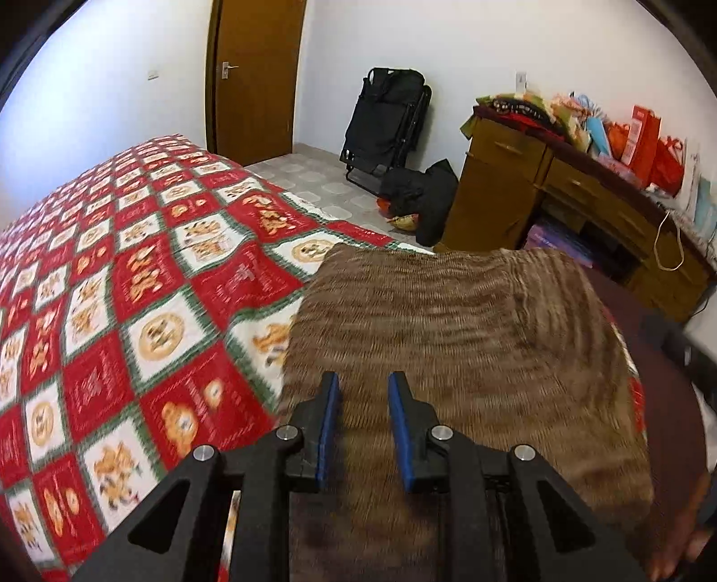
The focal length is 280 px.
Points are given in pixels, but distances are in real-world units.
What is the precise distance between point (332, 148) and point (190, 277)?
240.4 cm

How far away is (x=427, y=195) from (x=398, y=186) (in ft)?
0.65

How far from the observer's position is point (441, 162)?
155.5cm

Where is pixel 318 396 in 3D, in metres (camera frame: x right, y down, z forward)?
(-0.015, 0.040, 0.099)

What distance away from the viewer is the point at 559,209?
95.8 cm

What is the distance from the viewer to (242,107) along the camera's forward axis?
181.4cm

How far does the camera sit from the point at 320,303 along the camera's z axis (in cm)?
17.1

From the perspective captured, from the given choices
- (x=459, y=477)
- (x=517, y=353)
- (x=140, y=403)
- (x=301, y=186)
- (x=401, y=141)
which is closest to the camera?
(x=459, y=477)

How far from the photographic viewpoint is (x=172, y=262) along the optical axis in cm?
27.8

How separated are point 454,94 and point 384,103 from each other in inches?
18.44

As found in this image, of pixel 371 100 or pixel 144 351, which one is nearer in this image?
pixel 144 351

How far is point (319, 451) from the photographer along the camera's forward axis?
0.234 ft

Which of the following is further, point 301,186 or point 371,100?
point 301,186

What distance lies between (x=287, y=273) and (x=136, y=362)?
0.17 m

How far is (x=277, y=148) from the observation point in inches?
93.19

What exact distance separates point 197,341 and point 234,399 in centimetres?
7.5

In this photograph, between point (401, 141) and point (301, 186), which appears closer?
point (401, 141)

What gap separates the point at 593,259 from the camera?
0.82m

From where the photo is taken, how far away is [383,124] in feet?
5.13

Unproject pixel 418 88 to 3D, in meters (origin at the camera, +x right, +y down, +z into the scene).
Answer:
(0.352, -1.235, 1.319)

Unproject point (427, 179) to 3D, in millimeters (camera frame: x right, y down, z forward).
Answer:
(386, -632, 1433)

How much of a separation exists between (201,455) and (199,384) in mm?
134

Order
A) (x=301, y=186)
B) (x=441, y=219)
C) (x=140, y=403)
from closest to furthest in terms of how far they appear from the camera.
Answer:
(x=140, y=403) < (x=441, y=219) < (x=301, y=186)
